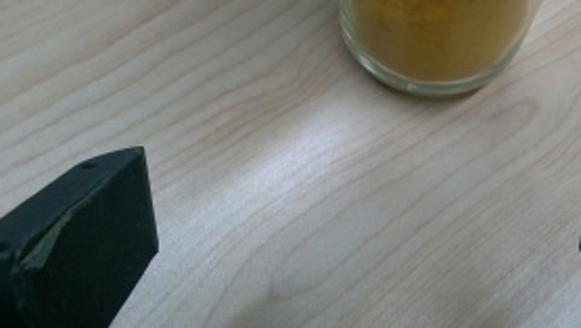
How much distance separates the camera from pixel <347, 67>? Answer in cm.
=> Roughly 14.2 cm.
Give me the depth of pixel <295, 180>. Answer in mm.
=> Somewhere near 124 mm.
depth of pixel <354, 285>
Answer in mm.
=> Its depth is about 109 mm.
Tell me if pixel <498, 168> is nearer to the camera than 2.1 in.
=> No
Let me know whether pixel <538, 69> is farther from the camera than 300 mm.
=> No
